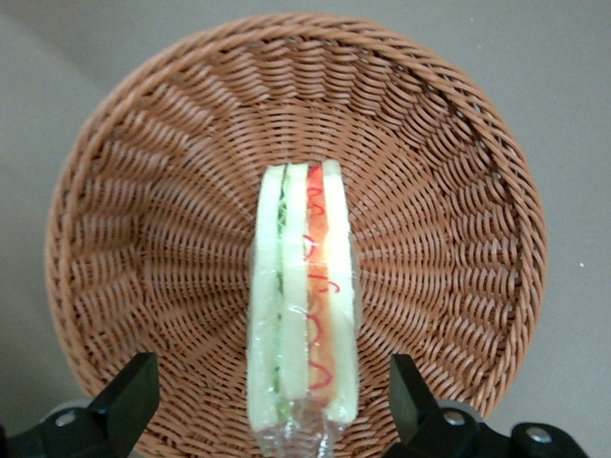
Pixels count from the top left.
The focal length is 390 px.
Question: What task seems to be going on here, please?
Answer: The gripper seems to be either picking up a wrapped sandwich from a wicker basket or placing it there.

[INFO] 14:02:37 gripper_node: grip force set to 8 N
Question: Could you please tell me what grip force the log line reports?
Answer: 8 N

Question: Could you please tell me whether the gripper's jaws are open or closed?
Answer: The gripper's jaws are open.

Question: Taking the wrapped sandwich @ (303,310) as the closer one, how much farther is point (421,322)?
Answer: That's about 9.1 cm.

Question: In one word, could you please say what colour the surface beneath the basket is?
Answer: Grey

